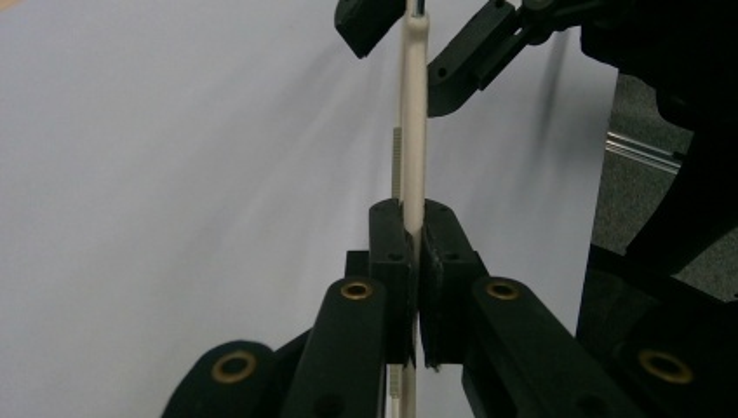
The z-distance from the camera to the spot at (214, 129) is 26.1 cm.
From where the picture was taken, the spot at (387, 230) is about 9.1 cm away.
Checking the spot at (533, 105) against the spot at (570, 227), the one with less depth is the spot at (570, 227).
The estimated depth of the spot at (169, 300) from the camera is 19.5 cm.
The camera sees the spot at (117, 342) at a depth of 18.2 cm.
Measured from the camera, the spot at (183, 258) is 20.8 cm away.
